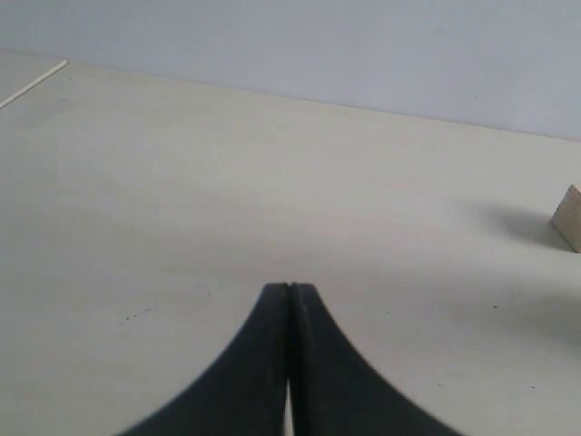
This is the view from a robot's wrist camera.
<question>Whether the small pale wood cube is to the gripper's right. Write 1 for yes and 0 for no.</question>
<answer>1</answer>
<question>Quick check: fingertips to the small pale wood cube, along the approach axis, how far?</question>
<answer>Around 32.4 cm to go.</answer>
